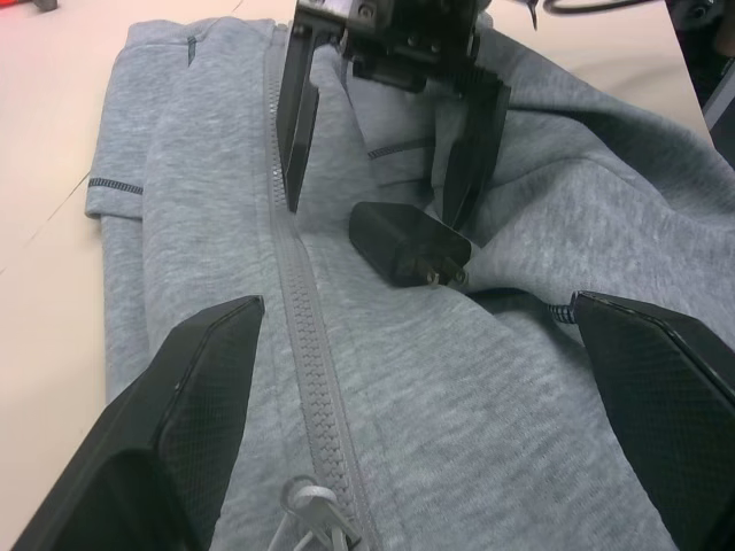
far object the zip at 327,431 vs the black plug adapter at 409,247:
The black plug adapter.
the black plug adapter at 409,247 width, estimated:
50 mm.
